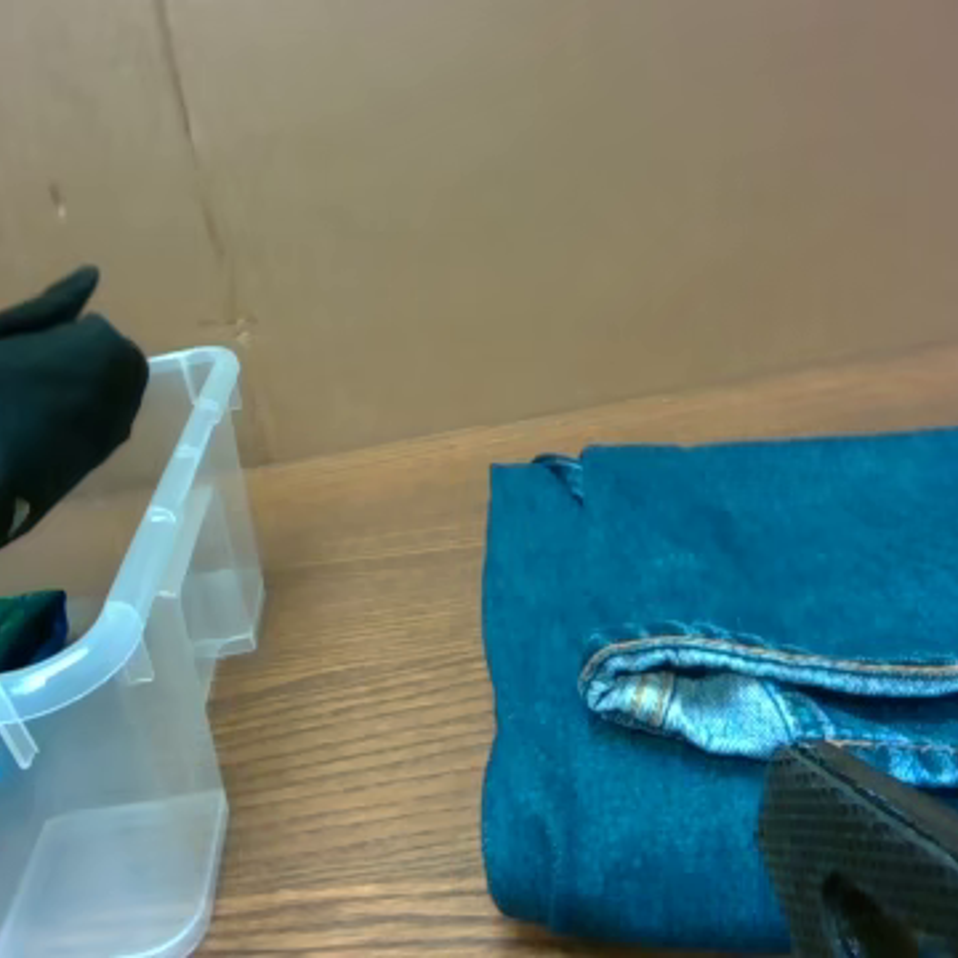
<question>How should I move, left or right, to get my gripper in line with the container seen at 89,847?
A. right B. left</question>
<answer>B</answer>
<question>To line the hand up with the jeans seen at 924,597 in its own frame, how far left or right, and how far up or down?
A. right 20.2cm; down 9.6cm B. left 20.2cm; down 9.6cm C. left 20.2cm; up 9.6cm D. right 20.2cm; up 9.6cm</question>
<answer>A</answer>
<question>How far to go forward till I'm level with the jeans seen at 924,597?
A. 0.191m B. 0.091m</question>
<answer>A</answer>
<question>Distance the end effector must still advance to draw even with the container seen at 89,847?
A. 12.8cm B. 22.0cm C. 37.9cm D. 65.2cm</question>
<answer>A</answer>
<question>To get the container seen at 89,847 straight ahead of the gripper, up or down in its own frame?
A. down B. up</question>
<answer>A</answer>
